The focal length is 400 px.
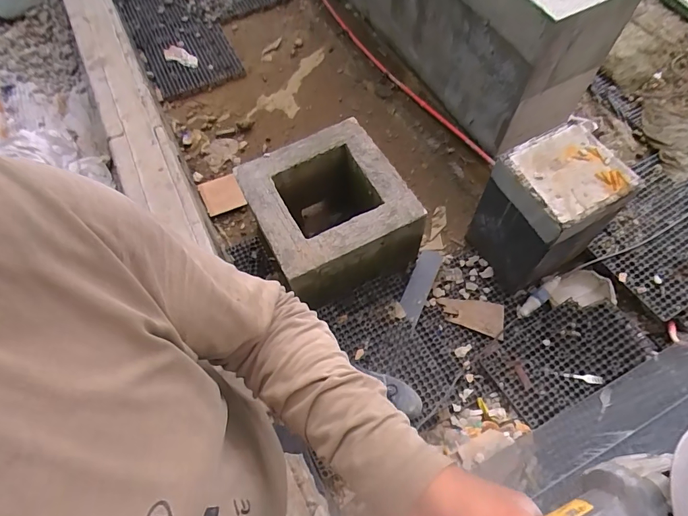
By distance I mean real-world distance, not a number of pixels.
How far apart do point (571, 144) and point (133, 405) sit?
1.335 m

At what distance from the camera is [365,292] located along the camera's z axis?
1528 millimetres

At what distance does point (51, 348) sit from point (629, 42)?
245.6cm

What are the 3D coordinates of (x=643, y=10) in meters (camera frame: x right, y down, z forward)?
(1.425, -1.177, 1.885)

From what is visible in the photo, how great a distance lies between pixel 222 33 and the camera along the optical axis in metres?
2.251

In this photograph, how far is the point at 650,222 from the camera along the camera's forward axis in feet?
4.800

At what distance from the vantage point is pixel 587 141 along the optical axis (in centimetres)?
120.1

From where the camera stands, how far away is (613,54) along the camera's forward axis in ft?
6.120

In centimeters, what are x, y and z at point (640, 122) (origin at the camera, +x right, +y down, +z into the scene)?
(131.9, -60.2, 176.1)

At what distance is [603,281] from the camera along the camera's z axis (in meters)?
1.372

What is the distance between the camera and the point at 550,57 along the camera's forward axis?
4.356 ft

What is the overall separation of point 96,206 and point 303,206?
1.447m

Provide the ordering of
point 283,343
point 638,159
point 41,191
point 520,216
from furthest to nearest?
point 638,159 → point 520,216 → point 283,343 → point 41,191

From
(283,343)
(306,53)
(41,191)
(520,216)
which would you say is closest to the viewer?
(41,191)

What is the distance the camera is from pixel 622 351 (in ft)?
4.267

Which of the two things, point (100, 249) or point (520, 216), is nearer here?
point (100, 249)

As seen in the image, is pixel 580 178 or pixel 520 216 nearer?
pixel 580 178

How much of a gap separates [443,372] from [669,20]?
6.550 ft

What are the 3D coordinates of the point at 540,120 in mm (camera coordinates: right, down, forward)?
(811, -571, 1640)

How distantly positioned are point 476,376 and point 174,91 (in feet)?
6.498

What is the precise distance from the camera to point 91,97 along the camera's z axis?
6.589 feet

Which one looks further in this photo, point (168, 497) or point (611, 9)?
point (611, 9)

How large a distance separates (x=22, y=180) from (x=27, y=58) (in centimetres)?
266.5
